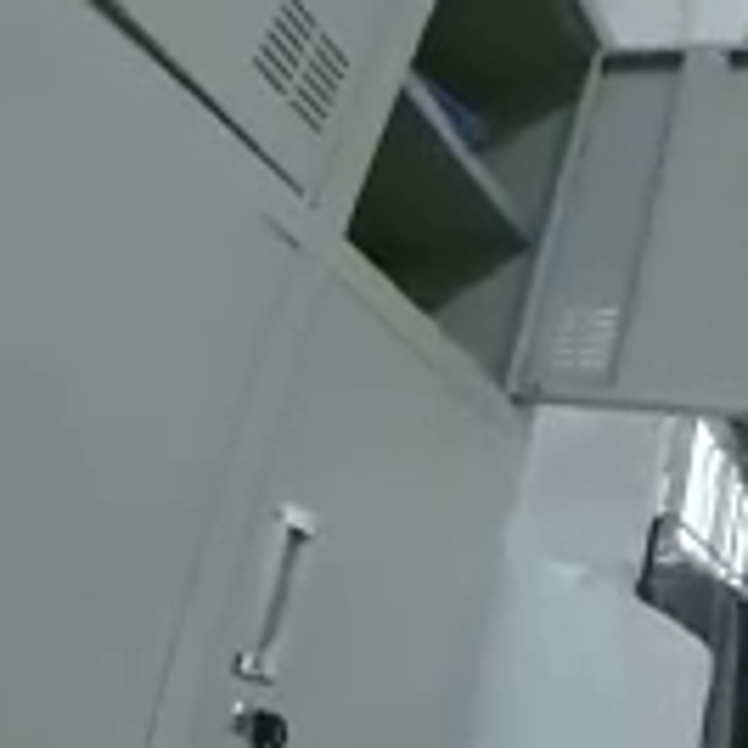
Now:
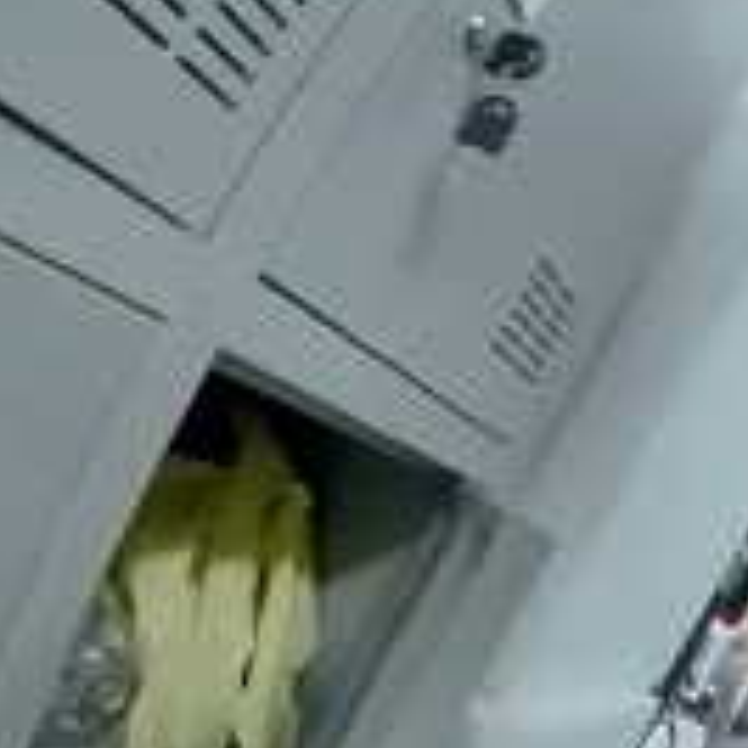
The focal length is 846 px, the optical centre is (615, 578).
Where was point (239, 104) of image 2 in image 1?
out of view
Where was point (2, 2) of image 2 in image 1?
out of view
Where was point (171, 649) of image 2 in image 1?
out of view
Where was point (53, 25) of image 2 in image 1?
out of view
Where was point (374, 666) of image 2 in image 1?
out of view
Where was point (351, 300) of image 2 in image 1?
out of view
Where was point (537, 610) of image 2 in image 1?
out of view
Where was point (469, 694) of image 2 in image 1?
out of view
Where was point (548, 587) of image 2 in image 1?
out of view
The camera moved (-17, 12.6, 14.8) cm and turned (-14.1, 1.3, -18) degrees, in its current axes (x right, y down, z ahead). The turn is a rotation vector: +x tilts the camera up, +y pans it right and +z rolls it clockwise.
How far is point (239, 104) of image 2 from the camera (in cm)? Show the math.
Match in image 1: out of view, so can't triangulate
Estimated depth: about 25.1 cm
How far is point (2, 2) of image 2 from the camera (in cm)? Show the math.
Match in image 1: out of view, so can't triangulate
Estimated depth: about 16.7 cm
